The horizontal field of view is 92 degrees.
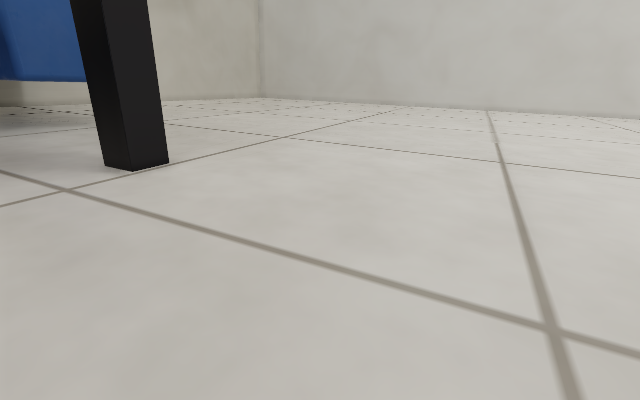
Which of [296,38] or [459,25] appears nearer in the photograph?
[459,25]

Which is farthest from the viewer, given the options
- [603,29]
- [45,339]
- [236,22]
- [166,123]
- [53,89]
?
[236,22]

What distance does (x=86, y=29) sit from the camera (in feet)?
1.633

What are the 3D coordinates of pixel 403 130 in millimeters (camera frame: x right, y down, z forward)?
(324, -270, 1213)

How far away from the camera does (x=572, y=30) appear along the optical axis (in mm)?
2151

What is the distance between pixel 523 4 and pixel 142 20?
2.666 meters

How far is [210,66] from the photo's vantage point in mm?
2689

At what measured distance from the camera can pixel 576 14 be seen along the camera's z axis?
83.42 inches

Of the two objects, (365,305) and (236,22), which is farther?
(236,22)

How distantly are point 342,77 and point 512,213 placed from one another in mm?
2768

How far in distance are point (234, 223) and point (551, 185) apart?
55.8cm

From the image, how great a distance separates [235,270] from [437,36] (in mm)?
2809

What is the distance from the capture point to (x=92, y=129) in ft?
3.259

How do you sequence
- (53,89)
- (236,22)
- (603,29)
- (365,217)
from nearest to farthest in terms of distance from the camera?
(365,217) → (53,89) → (603,29) → (236,22)

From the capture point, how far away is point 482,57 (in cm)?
242.0

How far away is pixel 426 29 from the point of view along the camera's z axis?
252.6cm

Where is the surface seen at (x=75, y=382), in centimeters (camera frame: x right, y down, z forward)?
(-13.5, 10.1, 17.2)

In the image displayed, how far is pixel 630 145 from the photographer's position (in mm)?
1040

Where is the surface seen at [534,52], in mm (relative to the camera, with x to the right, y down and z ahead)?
(1561, -1074, 2275)

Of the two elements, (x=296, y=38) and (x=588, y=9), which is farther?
(x=296, y=38)

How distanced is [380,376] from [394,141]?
0.853 metres

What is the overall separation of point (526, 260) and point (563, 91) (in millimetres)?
2645

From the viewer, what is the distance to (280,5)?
2.989 meters
